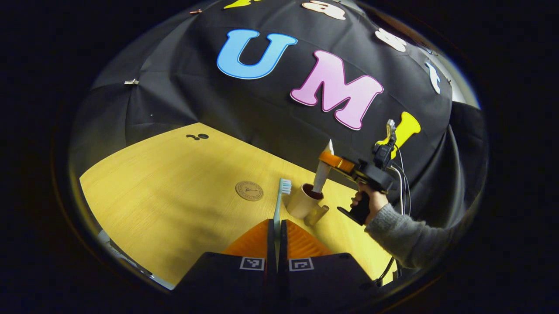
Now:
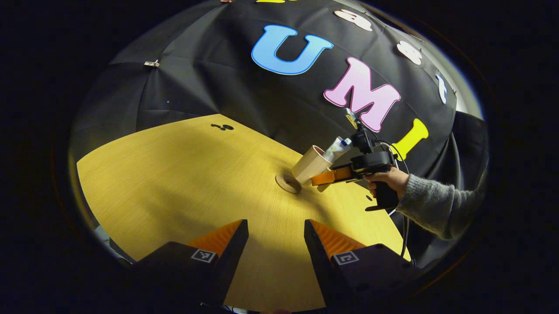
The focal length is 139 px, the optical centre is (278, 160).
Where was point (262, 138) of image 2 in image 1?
[236, 144]
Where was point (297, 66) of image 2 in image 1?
[261, 69]
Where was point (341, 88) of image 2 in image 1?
[309, 86]
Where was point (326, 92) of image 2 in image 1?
[293, 92]
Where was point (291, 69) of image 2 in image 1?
[255, 72]
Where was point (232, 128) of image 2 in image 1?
[207, 136]
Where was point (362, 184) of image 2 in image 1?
[348, 185]
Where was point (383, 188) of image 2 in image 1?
moved
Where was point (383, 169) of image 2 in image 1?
moved
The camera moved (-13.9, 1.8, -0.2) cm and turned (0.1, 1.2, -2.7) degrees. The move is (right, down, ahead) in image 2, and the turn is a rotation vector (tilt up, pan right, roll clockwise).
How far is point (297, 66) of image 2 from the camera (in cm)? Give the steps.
Same point in image 1: (261, 69)
Lens distortion: too large to triangulate
Estimated depth ≈ 45.9 cm
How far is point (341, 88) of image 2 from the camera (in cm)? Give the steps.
Same point in image 1: (309, 86)
Lens distortion: too large to triangulate
Estimated depth ≈ 49.1 cm
